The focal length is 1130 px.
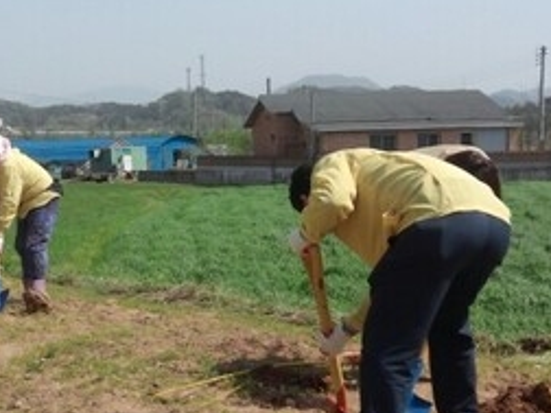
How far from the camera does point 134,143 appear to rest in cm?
7150

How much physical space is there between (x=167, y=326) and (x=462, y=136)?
56.2 m

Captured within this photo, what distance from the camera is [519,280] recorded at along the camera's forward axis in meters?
12.9

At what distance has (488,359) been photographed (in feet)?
23.2

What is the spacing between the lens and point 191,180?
55.4m

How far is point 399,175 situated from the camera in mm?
4498

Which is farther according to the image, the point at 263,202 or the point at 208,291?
the point at 263,202

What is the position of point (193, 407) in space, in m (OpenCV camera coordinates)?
(-0.38, 0.95, 5.32)

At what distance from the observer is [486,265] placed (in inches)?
180

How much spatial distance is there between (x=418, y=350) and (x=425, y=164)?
0.73 meters

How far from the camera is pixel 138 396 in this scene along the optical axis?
18.2 feet

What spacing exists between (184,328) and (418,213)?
3.40 meters

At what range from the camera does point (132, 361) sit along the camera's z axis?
6282mm

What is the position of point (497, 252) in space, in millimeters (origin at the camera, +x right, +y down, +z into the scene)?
(852, 180, 4518)

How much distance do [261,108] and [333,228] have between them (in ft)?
197

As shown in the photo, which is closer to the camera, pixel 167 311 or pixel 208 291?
pixel 167 311

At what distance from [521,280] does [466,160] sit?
806cm

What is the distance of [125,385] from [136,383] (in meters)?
0.07

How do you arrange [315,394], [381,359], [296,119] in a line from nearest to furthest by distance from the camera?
[381,359]
[315,394]
[296,119]

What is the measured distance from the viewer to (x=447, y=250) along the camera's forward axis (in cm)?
428

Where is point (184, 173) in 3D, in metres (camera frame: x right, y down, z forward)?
(-4.51, -1.64, 56.51)

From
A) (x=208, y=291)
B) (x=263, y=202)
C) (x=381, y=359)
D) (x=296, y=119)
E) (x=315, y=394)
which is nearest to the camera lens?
(x=381, y=359)

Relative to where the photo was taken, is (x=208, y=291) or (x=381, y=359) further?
(x=208, y=291)
